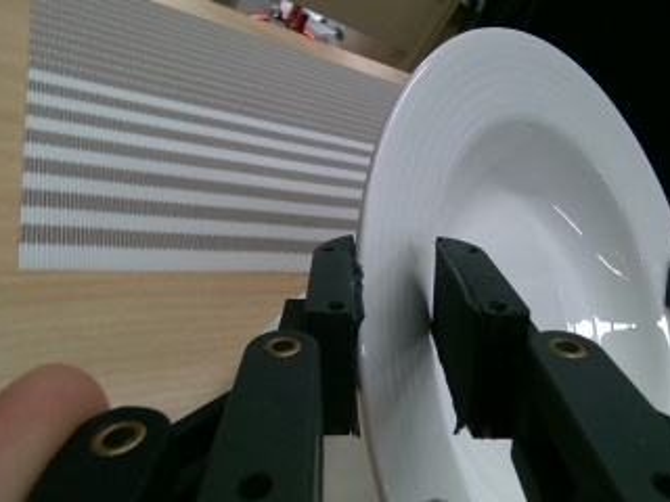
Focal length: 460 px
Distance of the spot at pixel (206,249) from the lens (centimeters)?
About 24.5 centimeters.
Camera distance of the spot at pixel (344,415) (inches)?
The spot at pixel (344,415) sits about 3.0 inches away.
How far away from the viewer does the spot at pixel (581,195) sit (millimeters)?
I'd estimate 191 millimeters.
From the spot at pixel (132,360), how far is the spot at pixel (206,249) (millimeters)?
Close to 74 millimeters.
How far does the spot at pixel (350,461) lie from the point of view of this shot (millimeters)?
It's 205 millimeters away.
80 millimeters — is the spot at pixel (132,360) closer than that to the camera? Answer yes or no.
No
